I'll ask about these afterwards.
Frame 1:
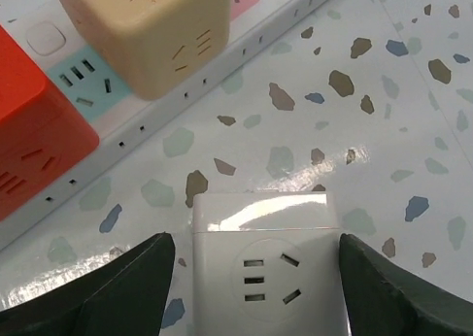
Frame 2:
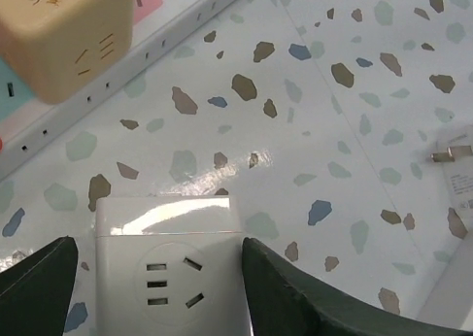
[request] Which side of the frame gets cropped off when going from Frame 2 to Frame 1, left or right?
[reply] right
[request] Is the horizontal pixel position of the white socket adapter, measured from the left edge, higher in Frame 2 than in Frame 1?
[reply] no
